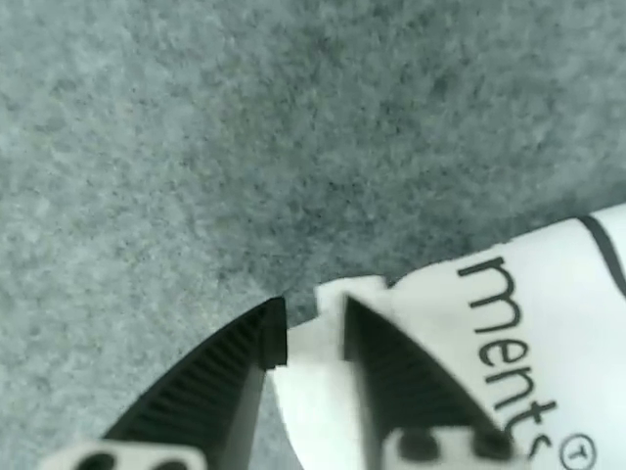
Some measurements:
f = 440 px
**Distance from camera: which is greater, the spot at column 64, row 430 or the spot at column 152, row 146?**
spot at column 64, row 430

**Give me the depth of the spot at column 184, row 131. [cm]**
13.4

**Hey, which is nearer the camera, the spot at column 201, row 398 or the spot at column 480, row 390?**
spot at column 201, row 398

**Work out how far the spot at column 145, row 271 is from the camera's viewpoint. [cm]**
14.7

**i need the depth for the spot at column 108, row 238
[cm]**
14.3

